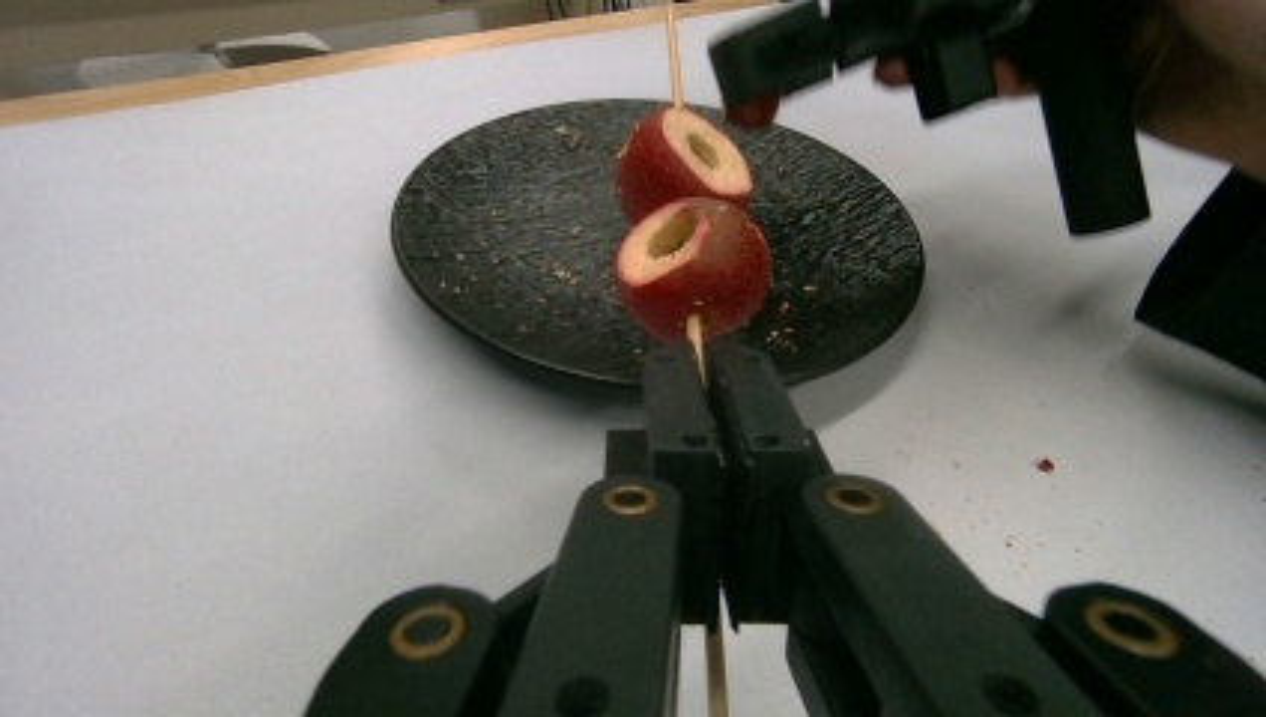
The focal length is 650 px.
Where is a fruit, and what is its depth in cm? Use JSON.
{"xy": [691, 258], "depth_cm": 14.6}
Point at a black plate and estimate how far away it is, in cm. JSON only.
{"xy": [509, 219], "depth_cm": 26.7}
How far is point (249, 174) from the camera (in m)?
0.300
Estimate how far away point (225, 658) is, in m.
0.148
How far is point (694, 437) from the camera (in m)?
0.083
